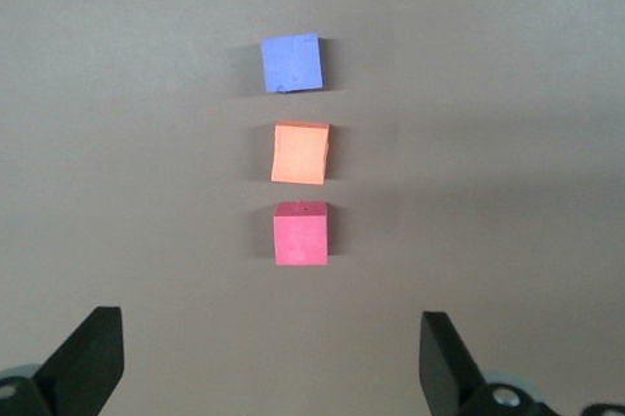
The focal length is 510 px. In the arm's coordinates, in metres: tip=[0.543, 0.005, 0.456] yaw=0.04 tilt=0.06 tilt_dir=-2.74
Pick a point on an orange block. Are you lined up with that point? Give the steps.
Orange block: at (302, 142)
Where the gripper would land: (314, 165)
Error right in the picture ≈ -0.013 m
Error up in the picture ≈ 0.026 m
Picture right, in the arm's axes = (cos(yaw), sin(yaw)) = (cos(0.04), sin(0.04)) = (0.999, 0.040)
Picture up, in the arm's axes = (-sin(yaw), cos(yaw)) = (-0.040, 0.999)
Move = error right · picture right + error up · picture up = -0.013 · (0.999, 0.040) + 0.026 · (-0.040, 0.999) = (-0.014, 0.025) m
Goal = tip + move = (0.543, 0.005) + (-0.014, 0.025) = (0.529, 0.030) m
Distance to move = √((-0.014)² + 0.025²) = 0.029 m
Lined up (within 0.02 m)? 0.029 ≥ 0.02, so no
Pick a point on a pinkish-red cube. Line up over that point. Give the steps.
Pinkish-red cube: at (302, 244)
Where the gripper would land: (314, 165)
Error right in the picture ≈ -0.016 m
Error up in the picture ≈ -0.091 m
Picture right, in the arm's axes = (cos(yaw), sin(yaw)) = (cos(0.04), sin(0.04)) = (0.999, 0.040)
Picture up, in the arm's axes = (-sin(yaw), cos(yaw)) = (-0.040, 0.999)
Move = error right · picture right + error up · picture up = -0.016 · (0.999, 0.040) + (-0.091) · (-0.040, 0.999) = (-0.012, -0.092) m
Goal = tip + move = (0.543, 0.005) + (-0.012, -0.092) = (0.531, -0.087) m
Distance to move = √((-0.012)² + (-0.092)²) = 0.093 m
Lined up before the move (within 0.02 m)? 0.093 ≥ 0.02, so no
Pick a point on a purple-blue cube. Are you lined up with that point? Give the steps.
Purple-blue cube: at (290, 58)
Where the gripper would land: (314, 165)
Error right in the picture ≈ -0.024 m
Error up in the picture ≈ 0.119 m
Picture right, in the arm's axes = (cos(yaw), sin(yaw)) = (cos(0.04), sin(0.04)) = (0.999, 0.040)
Picture up, in the arm's axes = (-sin(yaw), cos(yaw)) = (-0.040, 0.999)
Move = error right · picture right + error up · picture up = -0.024 · (0.999, 0.040) + 0.119 · (-0.040, 0.999) = (-0.029, 0.118) m
Goal = tip + move = (0.543, 0.005) + (-0.029, 0.118) = (0.514, 0.123) m
Distance to move = √((-0.029)² + 0.118²) = 0.122 m
Lined up (within 0.02 m)? 0.122 ≥ 0.02, so no
